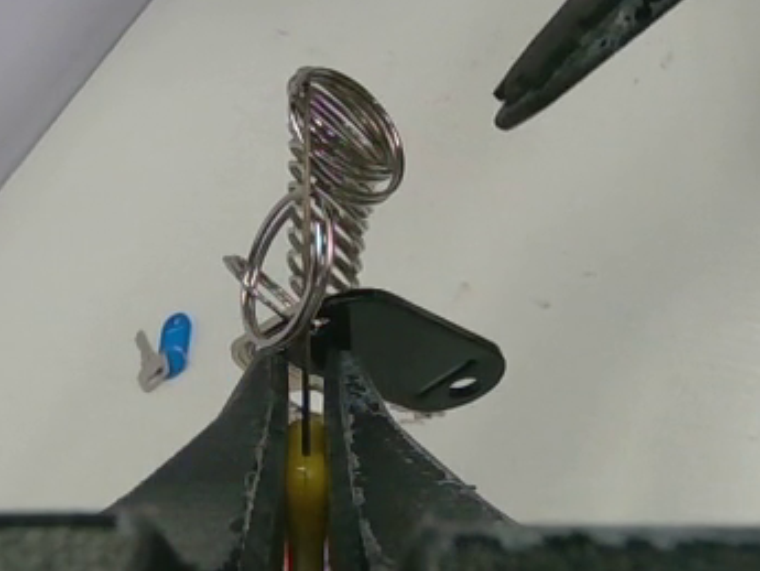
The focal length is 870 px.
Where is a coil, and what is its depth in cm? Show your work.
Location: (346, 144)
Edges: (266, 352), (361, 87)
Apparent span = sqrt((361 - 266)^2 + (352 - 87)^2) = 282 px
Physical span: about 4.6 cm
Distance = focal length * physical span / apparent span = 870 * 4.6 / 282 = 14.2 cm
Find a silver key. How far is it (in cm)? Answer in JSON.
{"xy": [150, 362], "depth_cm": 55.5}
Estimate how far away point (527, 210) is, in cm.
51.8
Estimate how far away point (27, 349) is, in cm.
61.7
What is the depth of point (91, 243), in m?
0.67
